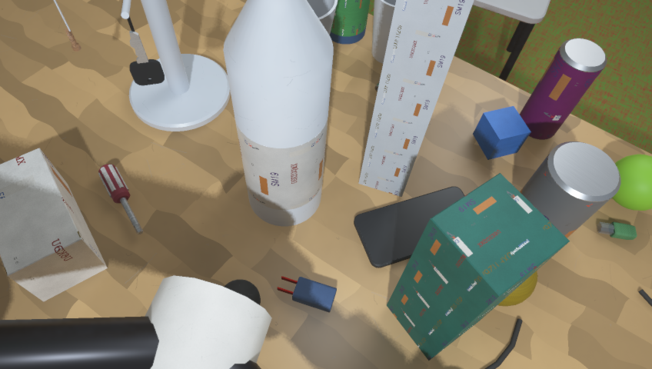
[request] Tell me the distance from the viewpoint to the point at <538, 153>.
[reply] 25.1 inches
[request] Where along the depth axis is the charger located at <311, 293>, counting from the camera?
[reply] 19.9 inches
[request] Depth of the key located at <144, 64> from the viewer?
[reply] 15.3 inches
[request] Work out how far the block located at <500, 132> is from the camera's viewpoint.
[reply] 23.5 inches
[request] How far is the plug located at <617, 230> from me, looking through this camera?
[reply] 22.4 inches
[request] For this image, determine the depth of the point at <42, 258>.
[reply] 17.7 inches
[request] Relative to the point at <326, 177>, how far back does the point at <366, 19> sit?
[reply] 4.3 inches
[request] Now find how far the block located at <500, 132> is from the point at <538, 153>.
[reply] 3.2 inches
